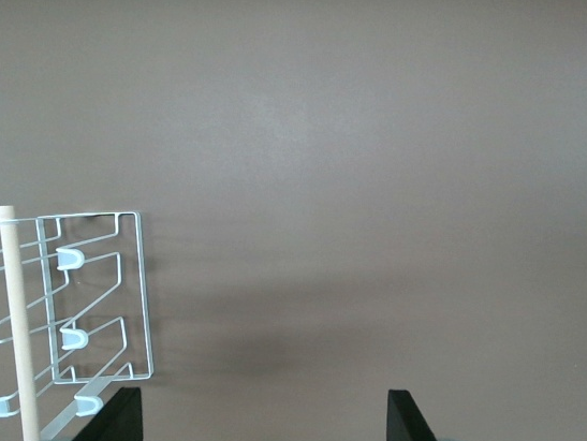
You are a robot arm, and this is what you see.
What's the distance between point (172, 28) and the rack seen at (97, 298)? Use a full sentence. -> Point (172, 28) and the rack seen at (97, 298) sit about 36.8 centimetres from each other.
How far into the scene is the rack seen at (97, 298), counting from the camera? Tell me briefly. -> The depth at the rack seen at (97, 298) is 55.8 centimetres.
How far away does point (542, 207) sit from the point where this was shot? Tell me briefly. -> In camera coordinates, point (542, 207) has a depth of 56.3 centimetres.
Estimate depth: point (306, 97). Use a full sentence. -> In this image, the depth of point (306, 97) is roughly 54.2 centimetres.
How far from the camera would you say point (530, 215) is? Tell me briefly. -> The photo places point (530, 215) at a depth of 56.3 centimetres.
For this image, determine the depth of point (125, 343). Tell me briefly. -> Point (125, 343) is at a depth of 55.7 centimetres.
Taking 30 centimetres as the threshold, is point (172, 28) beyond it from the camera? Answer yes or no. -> yes
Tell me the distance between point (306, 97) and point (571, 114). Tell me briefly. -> The straight-line distance between point (306, 97) and point (571, 114) is 35.4 centimetres.
